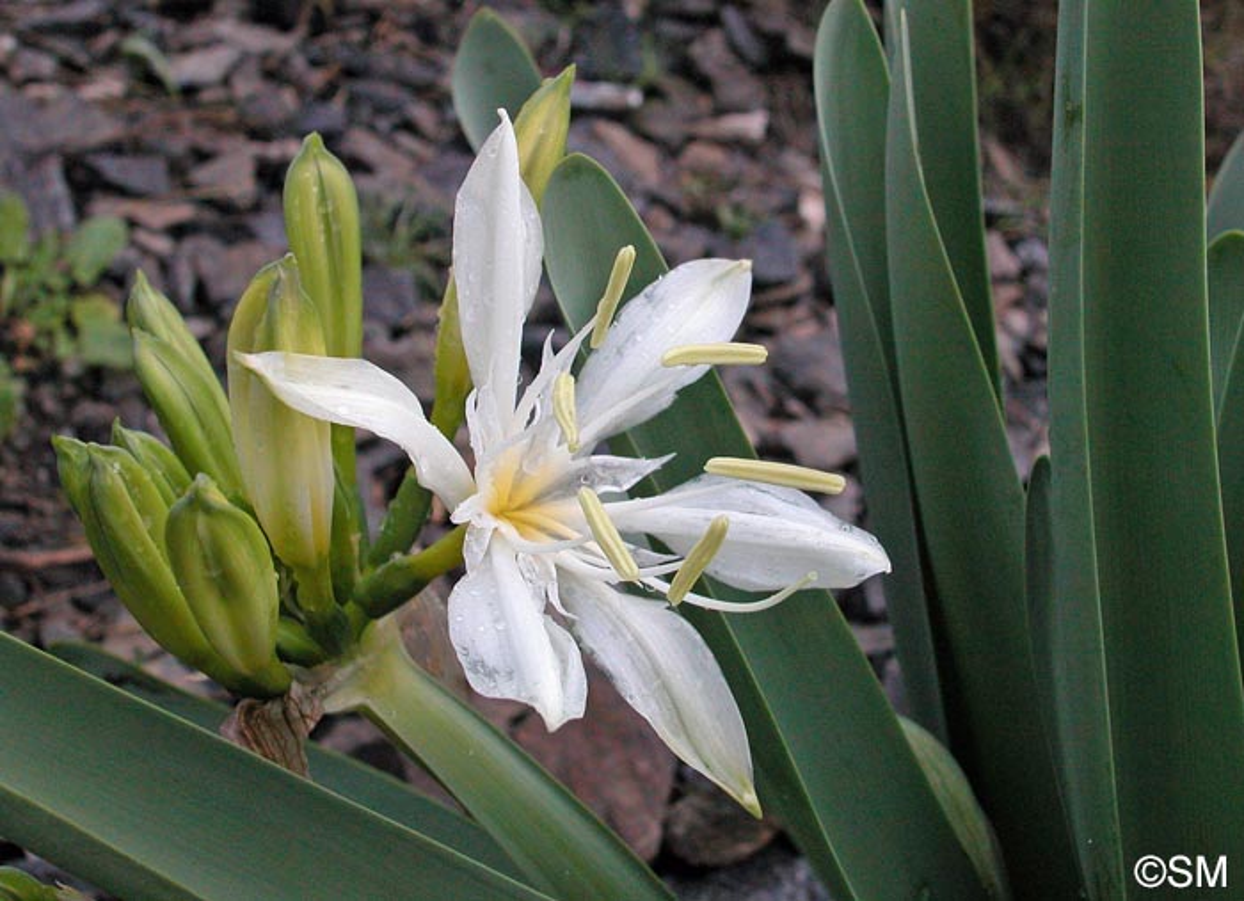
The true length of the pancratium illyricum flower at (578, 491), not its pixel size, is 3 inches.
A string stretched from the pancratium illyricum flower at (578, 491) to the white petal at (496, 267) would measure 1 inch.
